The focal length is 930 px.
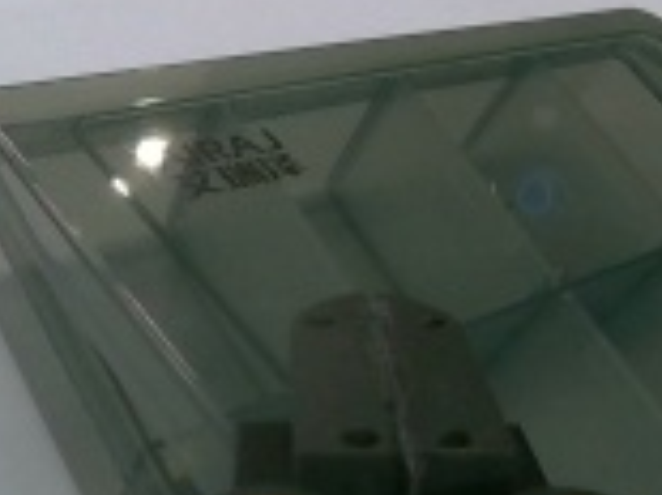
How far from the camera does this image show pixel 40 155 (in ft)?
0.515

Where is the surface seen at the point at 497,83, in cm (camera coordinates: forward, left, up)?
(23.9, -4.1, 4.1)

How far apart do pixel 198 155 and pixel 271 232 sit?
0.066 ft

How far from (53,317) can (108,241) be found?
0.018m

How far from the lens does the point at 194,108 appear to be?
0.181m

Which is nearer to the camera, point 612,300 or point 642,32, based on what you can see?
point 612,300

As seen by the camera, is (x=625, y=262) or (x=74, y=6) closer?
(x=625, y=262)

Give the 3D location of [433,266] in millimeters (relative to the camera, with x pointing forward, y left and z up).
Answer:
(186, -20, -4)

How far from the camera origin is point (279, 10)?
290mm

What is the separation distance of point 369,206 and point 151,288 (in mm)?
61

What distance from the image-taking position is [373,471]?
0.260 feet

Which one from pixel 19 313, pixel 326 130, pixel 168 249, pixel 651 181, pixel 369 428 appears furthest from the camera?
pixel 651 181

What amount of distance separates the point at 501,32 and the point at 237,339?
0.141 m

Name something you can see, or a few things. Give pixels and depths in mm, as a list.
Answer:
- box (484, 232): 201 mm

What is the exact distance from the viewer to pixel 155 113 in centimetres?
17.5

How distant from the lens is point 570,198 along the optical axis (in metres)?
0.220

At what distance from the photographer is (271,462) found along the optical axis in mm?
84

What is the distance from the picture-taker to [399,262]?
0.181m
